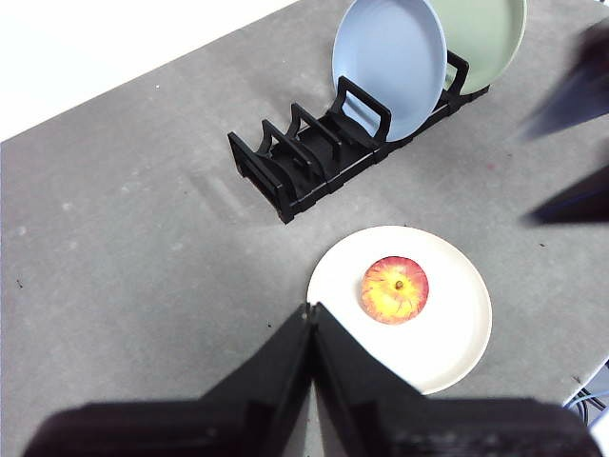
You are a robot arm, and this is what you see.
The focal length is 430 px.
Operator: I'd like to know the width of the apple. (Unit: inches)
Robot: 2.8
Operator: What is the direct line distance between the plate at (432, 349) and the apple at (394, 285) in inches?
Robot: 3.2
Operator: checking depth order, the plate at (432, 349) or the black rack at (295, 186) nearer the camera?
Robot: plate
